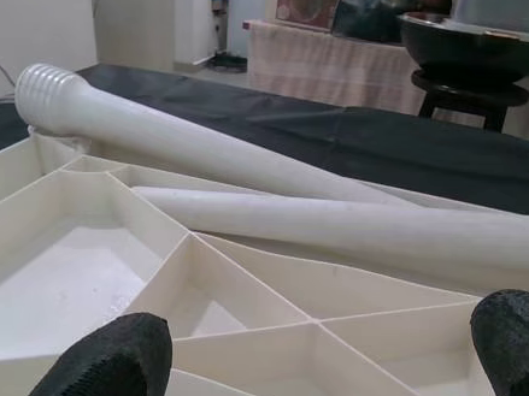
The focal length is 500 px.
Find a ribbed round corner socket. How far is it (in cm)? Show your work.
Pixel: (41, 84)
Edges: (39, 127), (55, 67)
Span in pixels = √((55 − 39)² + (127 − 67)²) = 62 px
Real span ≈ 4.8 cm
Depth = focal length × real span ÷ span in pixels = 500 × 4.8 ÷ 62 = 38.7 cm
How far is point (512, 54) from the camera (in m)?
0.927
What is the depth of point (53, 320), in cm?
26.8
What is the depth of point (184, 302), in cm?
28.1
